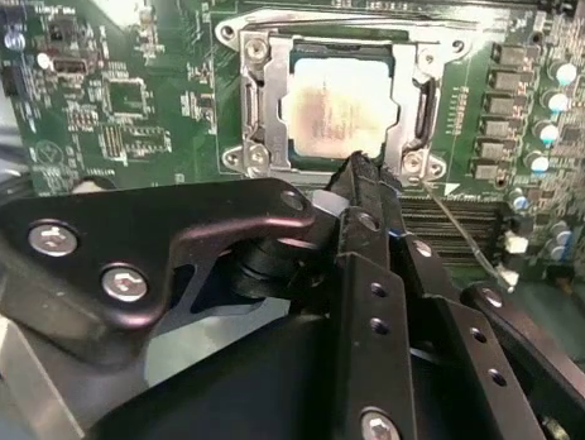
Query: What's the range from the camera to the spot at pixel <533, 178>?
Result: Roughly 22.8 cm.
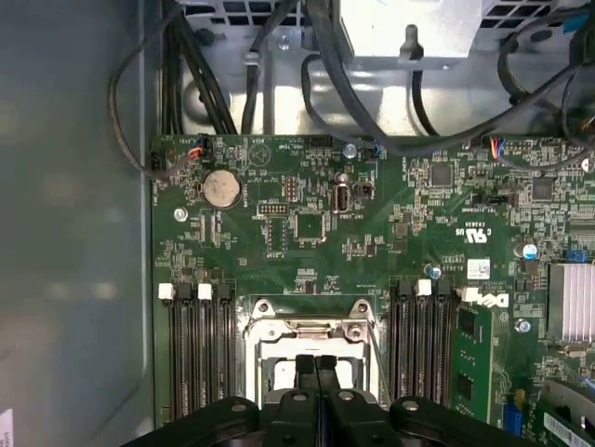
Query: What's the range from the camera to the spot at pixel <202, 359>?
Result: Roughly 20.8 cm.
